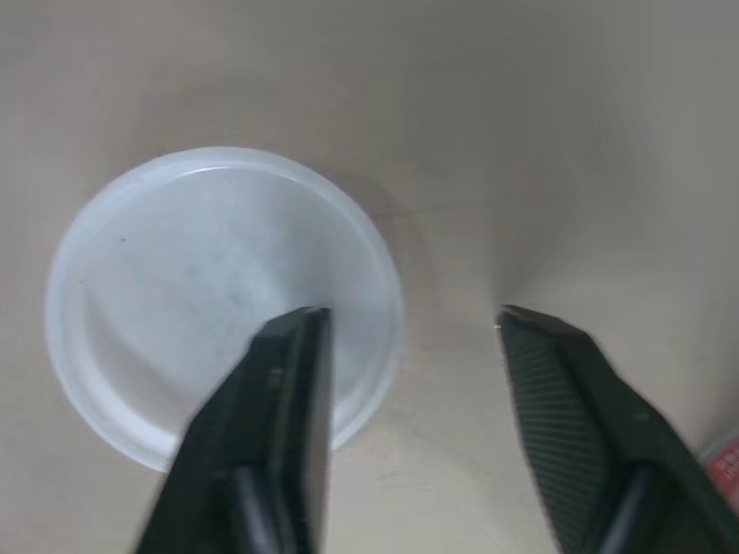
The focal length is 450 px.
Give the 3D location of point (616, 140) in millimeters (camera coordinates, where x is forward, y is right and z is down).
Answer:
(99, 54, -31)

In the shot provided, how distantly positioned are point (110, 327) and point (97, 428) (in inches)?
0.90

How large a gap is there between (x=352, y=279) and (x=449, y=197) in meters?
0.03

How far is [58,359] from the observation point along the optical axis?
96 millimetres

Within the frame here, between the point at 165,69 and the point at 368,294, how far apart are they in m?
0.07

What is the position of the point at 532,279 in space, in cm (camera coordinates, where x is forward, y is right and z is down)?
(10.2, 3.6, 0.0)

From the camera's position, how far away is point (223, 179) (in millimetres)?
93

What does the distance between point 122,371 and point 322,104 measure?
71 mm

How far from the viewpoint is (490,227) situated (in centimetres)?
10.1

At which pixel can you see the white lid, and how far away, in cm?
(173, 290), 9.6 cm

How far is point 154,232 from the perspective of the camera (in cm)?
9.4

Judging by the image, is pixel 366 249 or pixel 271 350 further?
pixel 366 249

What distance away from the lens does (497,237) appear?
0.10 m

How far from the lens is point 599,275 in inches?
4.01

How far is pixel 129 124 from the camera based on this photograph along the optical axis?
0.09 meters

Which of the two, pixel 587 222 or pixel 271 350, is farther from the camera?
pixel 587 222

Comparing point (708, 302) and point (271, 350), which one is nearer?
point (271, 350)

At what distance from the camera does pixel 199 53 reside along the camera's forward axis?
0.10 meters
